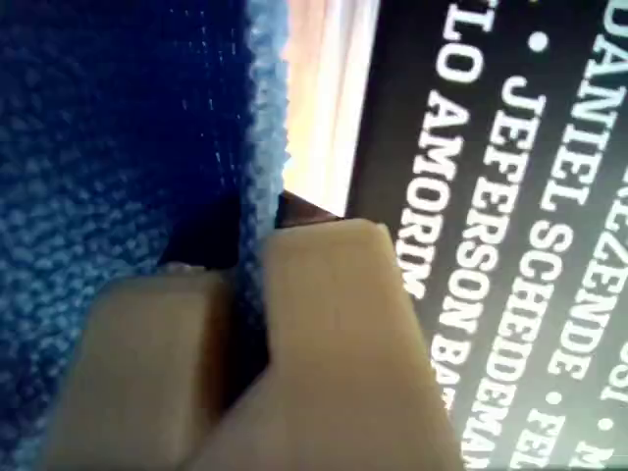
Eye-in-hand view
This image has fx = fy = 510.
**Question:** What's the distance from my viewpoint to the point at (439, 103)? Use a full sentence.
**Answer:** The picture puts the point at (439, 103) at a depth of 0.32 meters.

**Question:** Where along the depth axis is the point at (497, 397), counting from the camera? Use a full sentence.
**Answer:** The distance between the lens and the point at (497, 397) is 0.40 meters.

**Question:** Determine whether the point at (399, 158) is located at a distance greater than 0.7 meters from the camera. Answer yes or no.
**Answer:** no

**Question:** Who's farther from the camera here, the point at (592, 67) or the point at (513, 303)? Use a full sentence.
**Answer:** From the camera's viewpoint, the farther of the point at (592, 67) and the point at (513, 303) is the point at (513, 303).

**Question:** What is the depth value of the point at (574, 188)? Use a full sentence.
**Answer:** The camera sees the point at (574, 188) at a depth of 0.33 meters.

**Question:** how far away is the point at (571, 420) from the camera in this shot
Use a full sentence.
**Answer:** The distance between the lens and the point at (571, 420) is 0.39 meters.

**Question:** Please compute the straight-line distance between the point at (592, 67) and the point at (399, 158). Use a full sentence.
**Answer:** The point at (592, 67) and the point at (399, 158) sit about 0.13 meters from each other.

